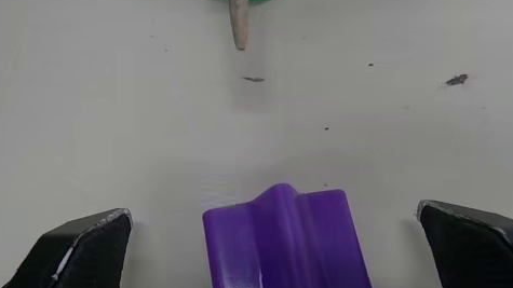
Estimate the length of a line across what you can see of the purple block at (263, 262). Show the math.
True span ~ 3.2 cm
Opposite edges: (210, 273), (358, 244)
Span in the image = sqrt((358 - 210)**2 + (273 - 244)**2) = 151 px
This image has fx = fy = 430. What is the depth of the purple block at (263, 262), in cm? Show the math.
Distance = focal length * true span / span in the image = 430 * 3.2 / 151 = 9.1 cm
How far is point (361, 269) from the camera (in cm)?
8.8
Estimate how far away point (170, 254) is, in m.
0.107
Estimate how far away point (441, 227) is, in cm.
9.1
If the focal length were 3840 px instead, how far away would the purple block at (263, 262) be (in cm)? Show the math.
Distance = focal length * true span / span in the image = 3840 * 3.2 / 151 = 81.4 cm
